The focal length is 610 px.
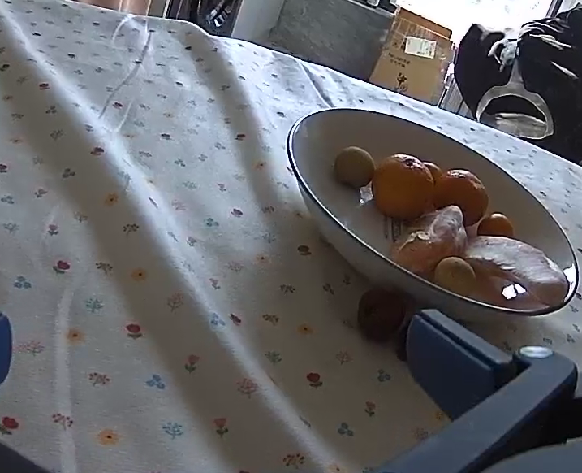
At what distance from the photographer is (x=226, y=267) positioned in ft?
1.016

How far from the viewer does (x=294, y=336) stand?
0.943 ft

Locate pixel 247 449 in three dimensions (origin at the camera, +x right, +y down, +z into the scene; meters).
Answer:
(-0.015, 0.083, 0.225)

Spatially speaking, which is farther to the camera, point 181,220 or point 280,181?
point 280,181

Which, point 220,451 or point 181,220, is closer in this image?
point 220,451

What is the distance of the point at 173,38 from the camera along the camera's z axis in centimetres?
54.1

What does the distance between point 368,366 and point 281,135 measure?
0.697ft

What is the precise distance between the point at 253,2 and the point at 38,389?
239.2 cm

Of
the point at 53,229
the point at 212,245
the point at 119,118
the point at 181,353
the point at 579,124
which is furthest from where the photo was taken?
the point at 579,124

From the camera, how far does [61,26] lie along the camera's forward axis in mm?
479

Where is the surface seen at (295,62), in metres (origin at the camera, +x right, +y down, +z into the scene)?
(0.006, -0.171, 0.581)

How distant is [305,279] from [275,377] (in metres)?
0.074

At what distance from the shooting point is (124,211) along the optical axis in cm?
29.7

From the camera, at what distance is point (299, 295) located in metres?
0.312

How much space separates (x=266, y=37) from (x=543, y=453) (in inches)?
115.33

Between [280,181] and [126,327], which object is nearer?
[126,327]

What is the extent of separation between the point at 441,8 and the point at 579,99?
1766 mm

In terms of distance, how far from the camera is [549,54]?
124.2 cm

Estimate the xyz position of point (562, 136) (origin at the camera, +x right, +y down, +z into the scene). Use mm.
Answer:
(621, -209, 1258)

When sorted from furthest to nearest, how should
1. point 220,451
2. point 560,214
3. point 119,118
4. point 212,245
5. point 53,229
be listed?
point 560,214
point 119,118
point 212,245
point 53,229
point 220,451

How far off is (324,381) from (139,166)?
0.550 feet

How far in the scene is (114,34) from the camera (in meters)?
0.502

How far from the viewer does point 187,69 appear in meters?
0.490
